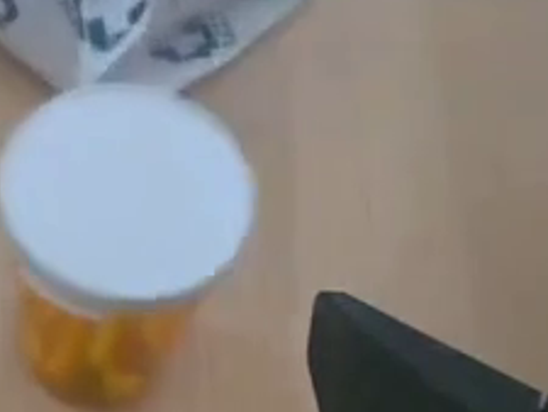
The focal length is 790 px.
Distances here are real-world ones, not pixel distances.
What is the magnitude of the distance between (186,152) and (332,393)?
5.3 centimetres

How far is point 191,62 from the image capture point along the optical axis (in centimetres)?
23.3

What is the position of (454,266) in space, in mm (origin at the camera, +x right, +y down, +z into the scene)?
(45, 16, 225)

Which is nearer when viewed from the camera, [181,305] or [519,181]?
[181,305]

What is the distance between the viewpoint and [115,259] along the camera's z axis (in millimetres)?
123

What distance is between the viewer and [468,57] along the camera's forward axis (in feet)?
0.888

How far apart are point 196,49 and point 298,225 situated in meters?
0.061

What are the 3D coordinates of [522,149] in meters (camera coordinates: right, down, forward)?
(0.070, -0.016, 0.254)

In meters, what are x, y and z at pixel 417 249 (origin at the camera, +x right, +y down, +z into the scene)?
(0.036, 0.012, 0.225)

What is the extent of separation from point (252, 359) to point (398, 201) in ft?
0.217

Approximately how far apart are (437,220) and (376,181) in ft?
0.062

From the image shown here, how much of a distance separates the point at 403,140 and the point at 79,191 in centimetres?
13.6

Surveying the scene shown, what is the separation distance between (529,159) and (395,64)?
0.156 ft

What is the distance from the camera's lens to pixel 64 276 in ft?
0.391

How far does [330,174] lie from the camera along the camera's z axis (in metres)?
0.231

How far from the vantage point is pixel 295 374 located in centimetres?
19.6

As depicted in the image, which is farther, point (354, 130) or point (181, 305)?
point (354, 130)

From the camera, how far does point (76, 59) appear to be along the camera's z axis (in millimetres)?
191

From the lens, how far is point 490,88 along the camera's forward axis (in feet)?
0.871

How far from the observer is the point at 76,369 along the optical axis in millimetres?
163
